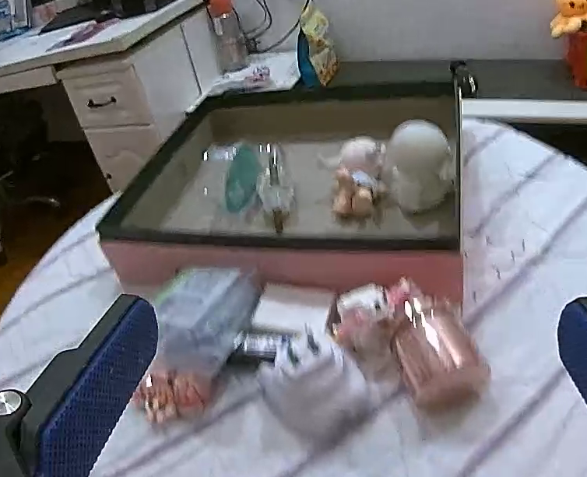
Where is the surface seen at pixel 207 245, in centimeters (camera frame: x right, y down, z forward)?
(-6.0, 0.6, 33.2)

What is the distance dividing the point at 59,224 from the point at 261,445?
185.9 centimetres

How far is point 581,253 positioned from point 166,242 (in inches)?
11.82

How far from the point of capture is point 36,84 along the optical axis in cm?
128.5

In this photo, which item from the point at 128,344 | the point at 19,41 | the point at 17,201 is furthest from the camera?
the point at 17,201

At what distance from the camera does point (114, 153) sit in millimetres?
1352

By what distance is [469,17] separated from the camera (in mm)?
1216

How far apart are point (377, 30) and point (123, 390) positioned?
145.1cm

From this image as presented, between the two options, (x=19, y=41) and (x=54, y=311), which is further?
(x=19, y=41)

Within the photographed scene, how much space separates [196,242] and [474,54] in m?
1.255

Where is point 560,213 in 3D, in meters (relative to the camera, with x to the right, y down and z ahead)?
(0.207, -0.014, 0.333)

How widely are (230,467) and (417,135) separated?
264 mm

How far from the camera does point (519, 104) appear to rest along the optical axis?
1.044 metres

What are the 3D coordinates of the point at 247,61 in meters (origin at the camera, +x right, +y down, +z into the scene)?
(-0.157, -0.566, 1.474)

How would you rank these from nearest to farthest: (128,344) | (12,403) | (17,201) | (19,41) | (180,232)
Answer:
(12,403), (128,344), (180,232), (19,41), (17,201)

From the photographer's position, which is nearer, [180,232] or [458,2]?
[180,232]

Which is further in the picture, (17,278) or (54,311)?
(17,278)

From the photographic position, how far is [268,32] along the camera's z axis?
1.477 m

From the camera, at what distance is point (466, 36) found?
4.138 feet

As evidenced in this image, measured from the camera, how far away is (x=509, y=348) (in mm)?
264

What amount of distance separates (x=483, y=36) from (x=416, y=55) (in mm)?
219

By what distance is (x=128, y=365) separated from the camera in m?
0.099

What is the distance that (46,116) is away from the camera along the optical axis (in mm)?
2218
